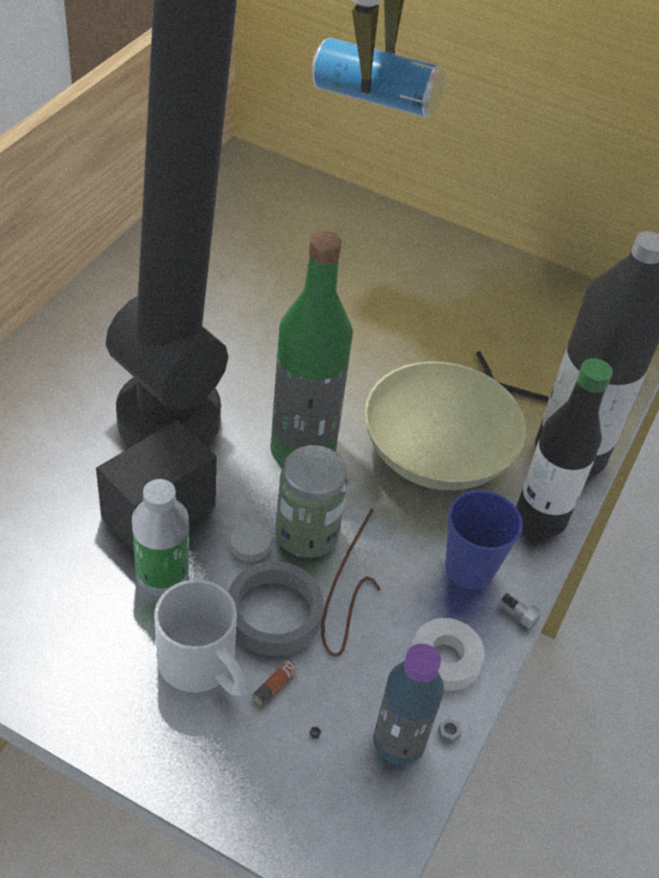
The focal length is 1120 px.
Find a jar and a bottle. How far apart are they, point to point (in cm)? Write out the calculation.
Jar: at (311, 501), depth ≈ 111.2 cm
Bottle: at (614, 339), depth ≈ 113.0 cm
Difference in the image plane ≈ 34.7 cm
Depth difference = 113.0 - 111.2 = 1.8 cm
Total distance = sqrt(difference in the image plane^2 + depth difference^2) = sqrt(34.7^2 + 1.8^2) = 34.7 cm
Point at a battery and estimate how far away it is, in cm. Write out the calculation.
Position in the image: (274, 682)
Opposite edges: (255, 701), (292, 664)
Apparent size = sqrt((292 - 255)^2 + (701 - 664)^2) = 52 px
Physical size ≈ 5.1 cm
Distance from the camera = focal length * physical size / apparent size = 1120 * 5.1 / 52 = 109.8 cm
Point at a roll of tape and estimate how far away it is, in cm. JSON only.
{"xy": [462, 643], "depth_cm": 110.9}
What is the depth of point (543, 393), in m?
1.38
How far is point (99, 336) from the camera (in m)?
1.38
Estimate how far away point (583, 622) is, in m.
2.14
